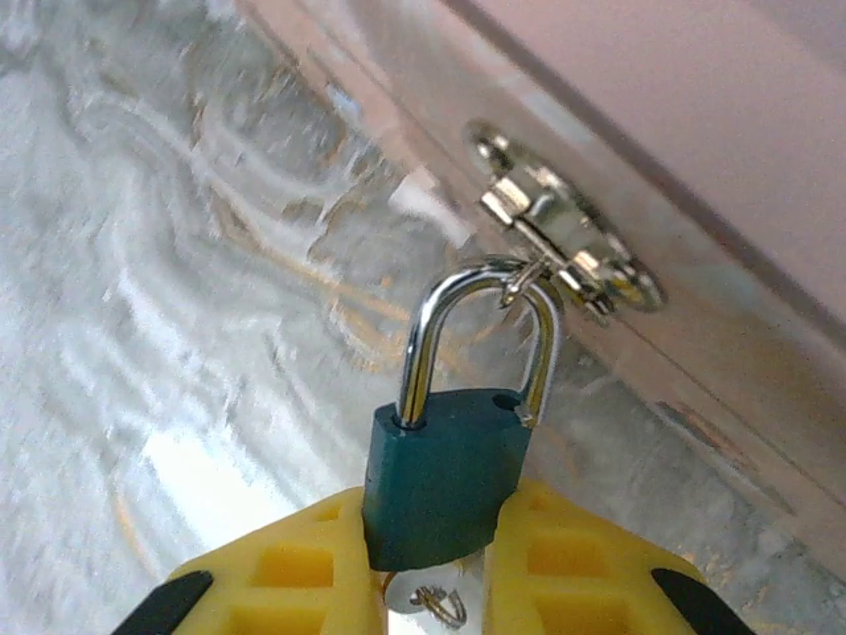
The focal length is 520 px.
How far would I have to move to get from the padlock at [447, 450] to the silver shackle at [495, 271] in a straight line? Tell me briefly.
Approximately 2.7 cm.
how long the padlock at [447, 450] is? Tell me briefly.
5.1 cm or so.
